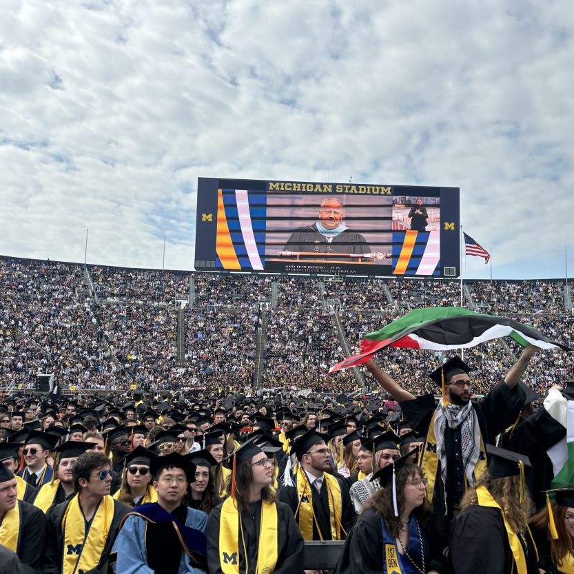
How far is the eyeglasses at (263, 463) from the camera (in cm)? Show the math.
Opposite edges: (251, 464), (273, 466)
Physical span ≈ 16.4 cm
Span in the image = sqrt((273 - 251)^2 + (466 - 464)^2) = 22 px
Focal length ≈ 550 px
Depth = focal length * physical span / span in the image = 550 * 16.4 / 22 = 410.0 cm
